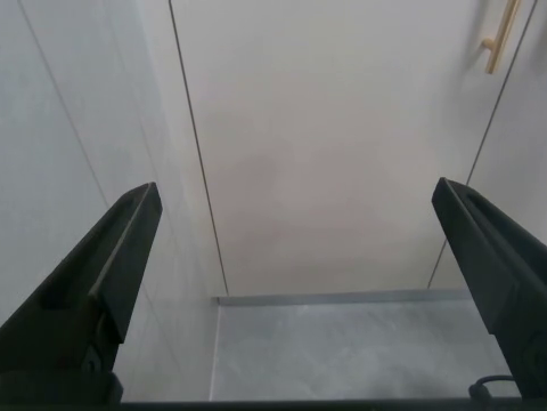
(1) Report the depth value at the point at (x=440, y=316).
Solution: About 78.8 centimetres.
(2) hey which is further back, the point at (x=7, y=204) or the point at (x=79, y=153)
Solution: The point at (x=79, y=153), it's more distant.
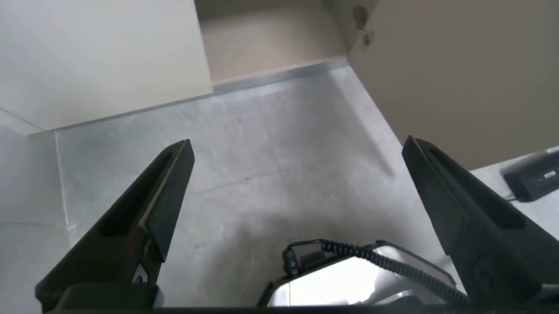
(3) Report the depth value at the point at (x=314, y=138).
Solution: About 82.7 centimetres.
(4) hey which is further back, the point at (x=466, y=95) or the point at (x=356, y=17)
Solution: The point at (x=356, y=17), it's more distant.
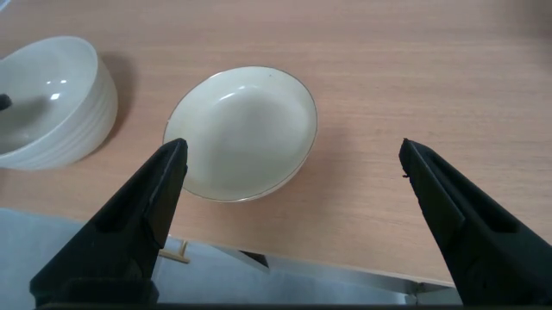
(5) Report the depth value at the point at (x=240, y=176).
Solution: About 26.0 centimetres.
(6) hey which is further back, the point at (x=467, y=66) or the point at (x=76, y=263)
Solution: The point at (x=467, y=66), it's more distant.
